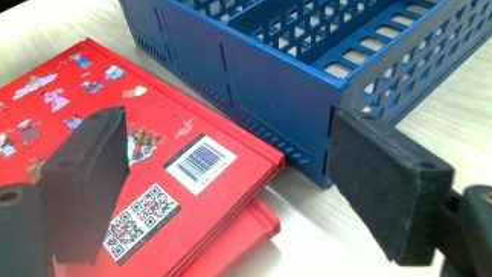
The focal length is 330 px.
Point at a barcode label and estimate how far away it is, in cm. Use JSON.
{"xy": [204, 157], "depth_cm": 19.9}
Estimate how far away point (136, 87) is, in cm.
26.1
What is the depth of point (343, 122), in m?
0.09
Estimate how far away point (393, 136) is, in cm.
8.1
